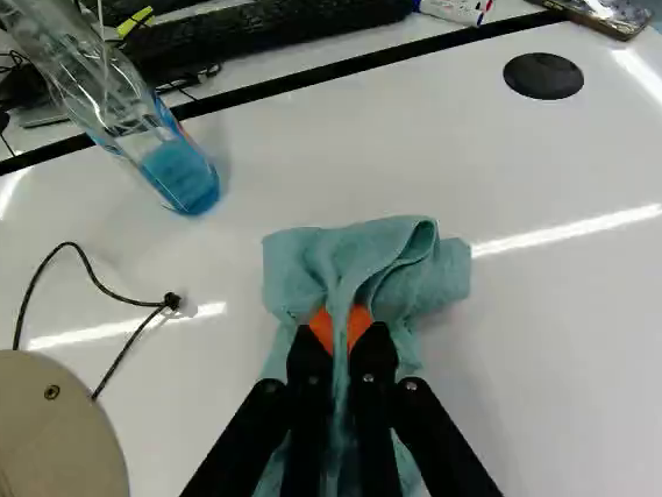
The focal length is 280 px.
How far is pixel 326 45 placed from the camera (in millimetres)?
431

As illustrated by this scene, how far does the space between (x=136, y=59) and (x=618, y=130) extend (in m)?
0.62

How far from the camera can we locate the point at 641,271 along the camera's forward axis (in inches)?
8.59

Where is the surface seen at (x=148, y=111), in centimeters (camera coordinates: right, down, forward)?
(-14.9, -11.1, 23.6)

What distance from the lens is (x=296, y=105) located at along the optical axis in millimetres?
383

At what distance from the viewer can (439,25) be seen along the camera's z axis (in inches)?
16.25

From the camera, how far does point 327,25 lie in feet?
1.39

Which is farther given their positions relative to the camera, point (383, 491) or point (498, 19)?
point (498, 19)

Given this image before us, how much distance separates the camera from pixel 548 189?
0.27m

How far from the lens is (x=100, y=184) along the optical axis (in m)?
0.37

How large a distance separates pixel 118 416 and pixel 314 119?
1.222 ft

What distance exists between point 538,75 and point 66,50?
463mm

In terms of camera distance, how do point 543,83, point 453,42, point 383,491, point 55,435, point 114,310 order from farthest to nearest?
1. point 453,42
2. point 543,83
3. point 114,310
4. point 55,435
5. point 383,491

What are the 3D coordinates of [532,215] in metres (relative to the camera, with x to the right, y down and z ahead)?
(0.190, -0.031, 0.258)

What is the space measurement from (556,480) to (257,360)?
230mm

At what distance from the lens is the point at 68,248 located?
32.6cm

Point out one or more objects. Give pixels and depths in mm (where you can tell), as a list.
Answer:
- round black disc (543, 76): 339 mm
- keyboard (271, 30): 424 mm
- phone (590, 4): 372 mm
- towel (354, 254)

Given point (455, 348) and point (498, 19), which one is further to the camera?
point (498, 19)
